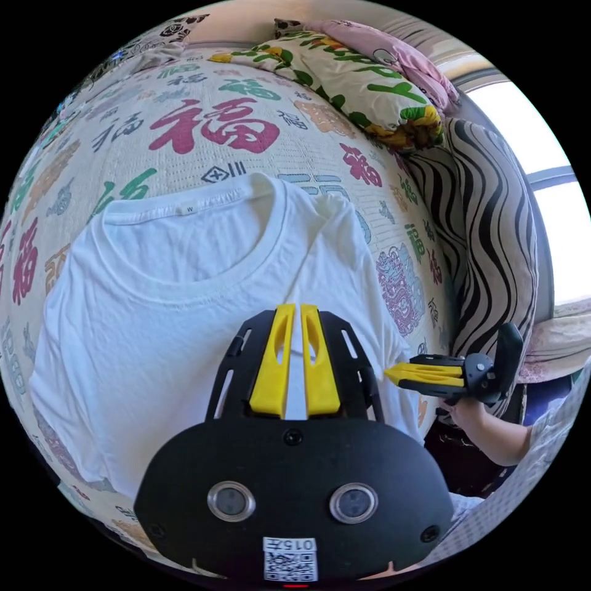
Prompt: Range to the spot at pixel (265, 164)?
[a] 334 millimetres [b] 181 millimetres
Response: [b] 181 millimetres

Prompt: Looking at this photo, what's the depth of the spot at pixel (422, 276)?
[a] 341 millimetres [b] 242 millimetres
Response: [a] 341 millimetres

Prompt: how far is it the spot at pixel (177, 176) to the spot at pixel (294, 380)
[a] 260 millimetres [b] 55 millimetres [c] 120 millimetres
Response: [a] 260 millimetres

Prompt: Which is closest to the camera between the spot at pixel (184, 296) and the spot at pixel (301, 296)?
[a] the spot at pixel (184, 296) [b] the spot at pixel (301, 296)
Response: [a] the spot at pixel (184, 296)

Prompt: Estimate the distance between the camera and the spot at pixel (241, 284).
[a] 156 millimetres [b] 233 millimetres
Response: [a] 156 millimetres

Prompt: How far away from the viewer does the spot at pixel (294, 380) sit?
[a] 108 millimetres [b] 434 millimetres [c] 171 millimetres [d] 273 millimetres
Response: [c] 171 millimetres

